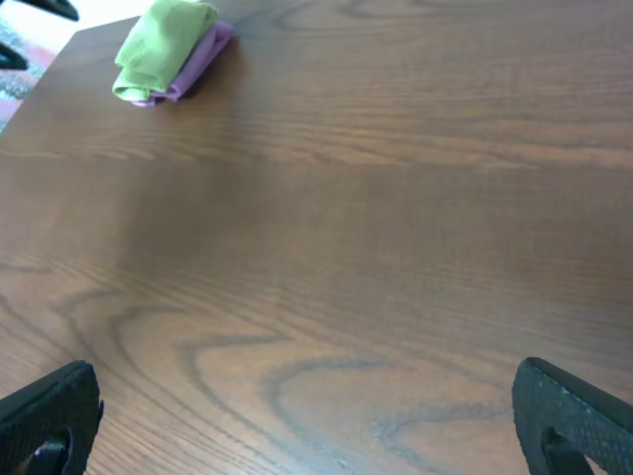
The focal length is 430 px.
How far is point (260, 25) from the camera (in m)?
0.623
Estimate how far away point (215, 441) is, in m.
0.343
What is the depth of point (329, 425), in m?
0.311
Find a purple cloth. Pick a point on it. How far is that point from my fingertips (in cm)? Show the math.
Where the fingertips would meet: at (298, 392), depth ≈ 9.5 cm
Purple cloth: at (216, 38), depth ≈ 63.2 cm
Forward = object depth - fingertip depth = 63.2 - 9.5 = 53.7 cm
Right of the fingertips ≈ -12.2 cm
Down from the fingertips ≈ -32.7 cm
Total distance = √(forward² + right² + down²) = √(53.7² + (-12.2)² + (-32.7)²) = 64.0 cm
